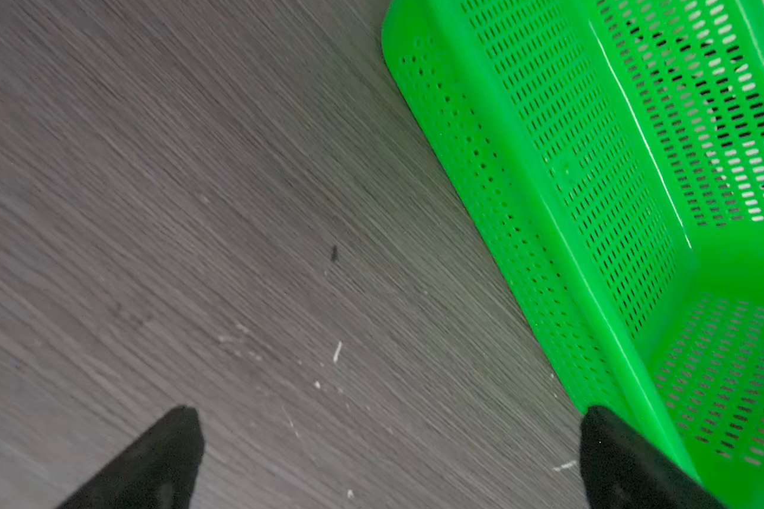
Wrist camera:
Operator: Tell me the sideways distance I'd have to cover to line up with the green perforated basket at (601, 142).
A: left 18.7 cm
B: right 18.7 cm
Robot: B: right 18.7 cm
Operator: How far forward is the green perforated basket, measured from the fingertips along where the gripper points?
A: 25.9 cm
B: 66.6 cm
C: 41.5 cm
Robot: A: 25.9 cm
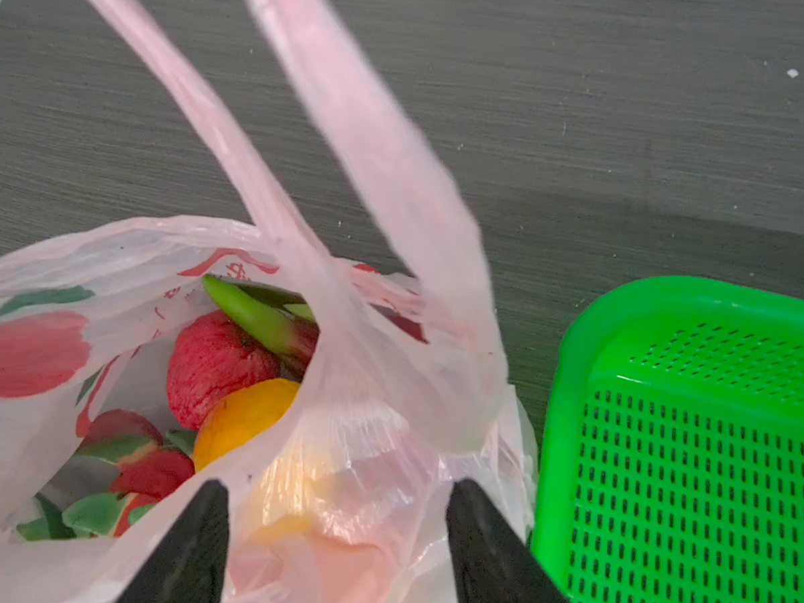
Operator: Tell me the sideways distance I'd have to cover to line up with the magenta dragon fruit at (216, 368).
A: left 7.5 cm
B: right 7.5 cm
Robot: A: left 7.5 cm
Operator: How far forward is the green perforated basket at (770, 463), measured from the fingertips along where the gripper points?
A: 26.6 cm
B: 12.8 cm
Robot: B: 12.8 cm
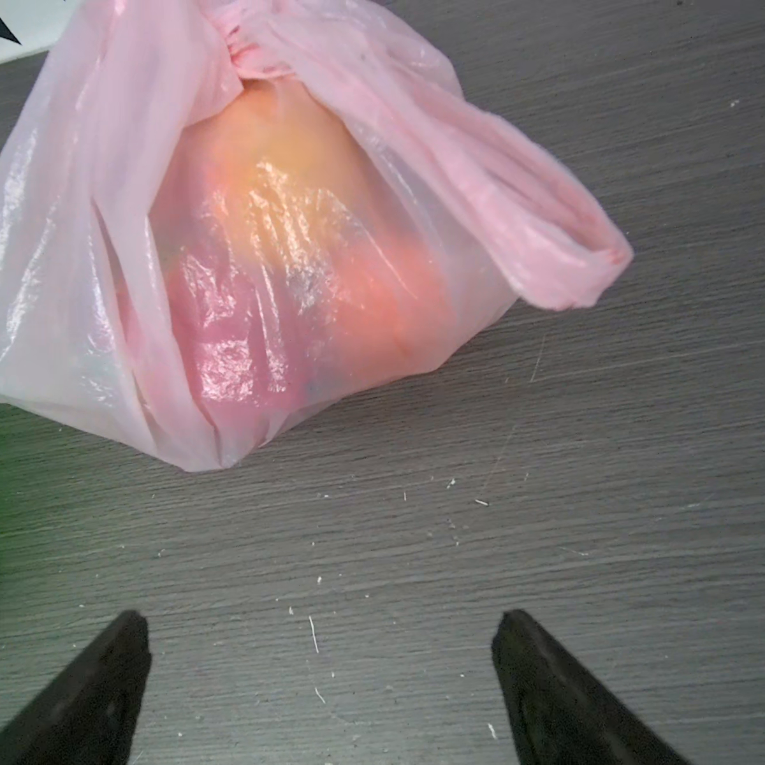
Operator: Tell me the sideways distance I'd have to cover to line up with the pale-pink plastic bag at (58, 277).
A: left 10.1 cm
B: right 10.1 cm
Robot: A: left 10.1 cm
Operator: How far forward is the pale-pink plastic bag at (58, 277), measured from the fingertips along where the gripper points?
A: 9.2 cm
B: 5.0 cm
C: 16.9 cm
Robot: A: 9.2 cm
